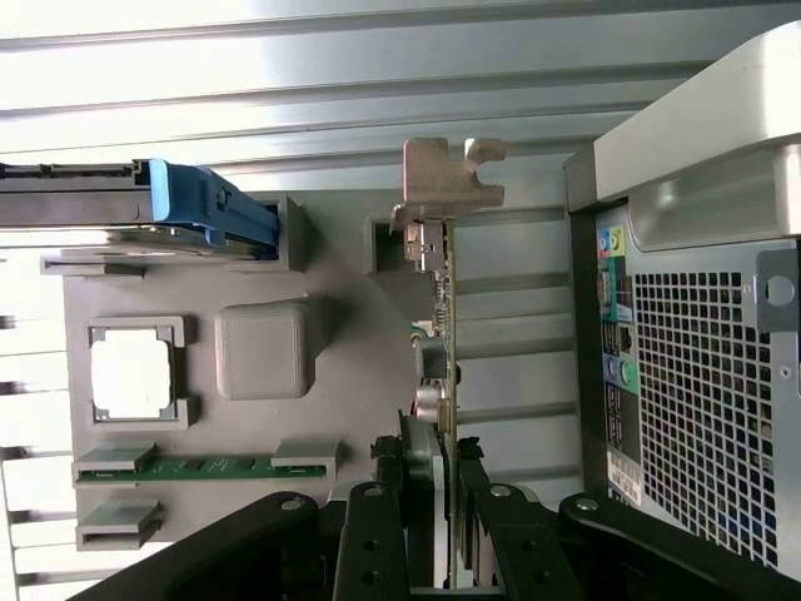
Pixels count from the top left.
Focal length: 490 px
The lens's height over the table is 0.296 metres.
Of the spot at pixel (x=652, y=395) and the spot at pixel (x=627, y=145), the spot at pixel (x=652, y=395) is lower.
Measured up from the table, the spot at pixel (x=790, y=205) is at 0.157 metres.
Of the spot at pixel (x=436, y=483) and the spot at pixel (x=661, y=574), the spot at pixel (x=661, y=574) is higher.
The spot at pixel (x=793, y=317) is 0.153 metres above the table.
